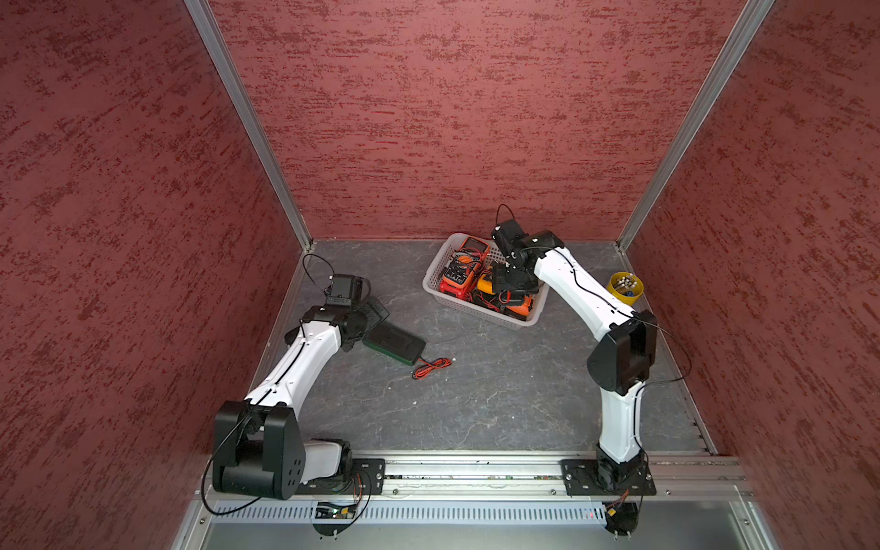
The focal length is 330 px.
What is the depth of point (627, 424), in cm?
59.7
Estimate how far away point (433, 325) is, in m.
1.01
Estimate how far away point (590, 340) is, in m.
0.98
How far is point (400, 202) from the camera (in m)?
1.13
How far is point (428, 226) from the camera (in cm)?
122.0
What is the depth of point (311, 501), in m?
0.73
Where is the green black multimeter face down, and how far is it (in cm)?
(406, 347), 92.8 cm
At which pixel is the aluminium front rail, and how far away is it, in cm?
(408, 476), 76.7 cm
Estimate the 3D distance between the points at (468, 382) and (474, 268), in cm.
31.9
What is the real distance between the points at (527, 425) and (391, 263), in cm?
67.3
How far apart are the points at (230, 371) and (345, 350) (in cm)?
31.9
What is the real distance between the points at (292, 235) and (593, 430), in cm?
112.9
